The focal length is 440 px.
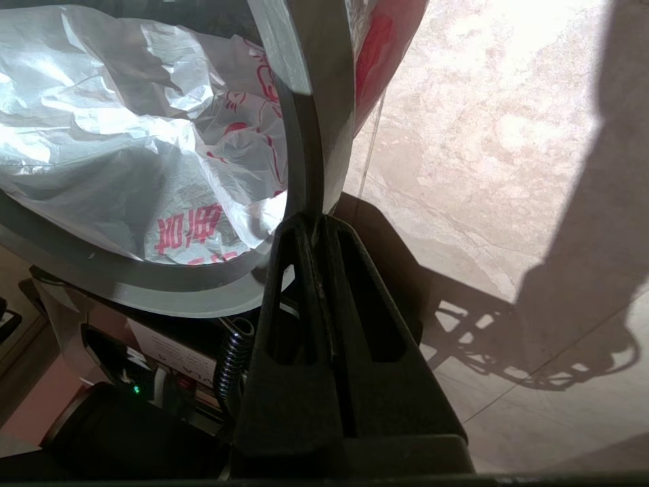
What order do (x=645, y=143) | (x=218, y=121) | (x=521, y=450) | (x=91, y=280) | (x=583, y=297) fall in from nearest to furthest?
1. (x=218, y=121)
2. (x=91, y=280)
3. (x=645, y=143)
4. (x=583, y=297)
5. (x=521, y=450)

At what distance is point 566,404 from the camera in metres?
0.693

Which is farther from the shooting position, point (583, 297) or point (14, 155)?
point (583, 297)

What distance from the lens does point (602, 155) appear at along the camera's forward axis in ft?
1.258

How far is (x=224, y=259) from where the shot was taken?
19.3cm

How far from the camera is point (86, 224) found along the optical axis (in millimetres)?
218

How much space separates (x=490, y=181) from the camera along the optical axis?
44.4 centimetres

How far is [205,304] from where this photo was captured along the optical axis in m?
0.200

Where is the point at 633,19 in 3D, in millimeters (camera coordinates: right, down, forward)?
(201, -147, 308)

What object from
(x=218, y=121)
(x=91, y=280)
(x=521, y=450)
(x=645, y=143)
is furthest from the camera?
(x=521, y=450)

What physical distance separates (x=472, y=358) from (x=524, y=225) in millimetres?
298

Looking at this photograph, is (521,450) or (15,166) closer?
(15,166)

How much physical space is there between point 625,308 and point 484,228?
0.580 ft

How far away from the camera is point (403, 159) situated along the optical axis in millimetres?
461

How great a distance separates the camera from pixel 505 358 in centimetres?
66.1

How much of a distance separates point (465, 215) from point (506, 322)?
19.4 centimetres

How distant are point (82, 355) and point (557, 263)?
2.060 ft

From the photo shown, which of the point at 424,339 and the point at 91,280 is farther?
the point at 424,339

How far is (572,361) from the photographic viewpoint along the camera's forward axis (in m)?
0.609

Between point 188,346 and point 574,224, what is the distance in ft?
1.254

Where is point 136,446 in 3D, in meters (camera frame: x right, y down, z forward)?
(-0.188, 0.203, 0.418)

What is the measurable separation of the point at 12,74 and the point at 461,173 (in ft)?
1.248

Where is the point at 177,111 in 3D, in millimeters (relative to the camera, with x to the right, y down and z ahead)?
(-62, -55, 177)
